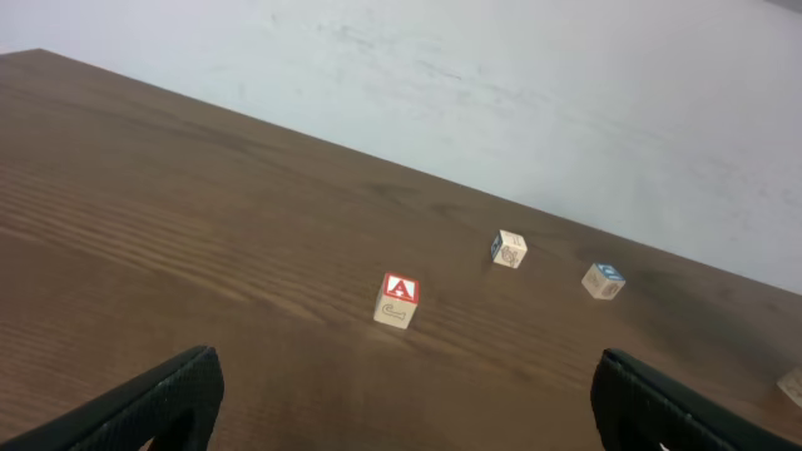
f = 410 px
Input: How wide should I open the fingers to get around the white block at 603,281?
[1] 0.024 m
[2] 0.041 m
Output: [2] 0.041 m
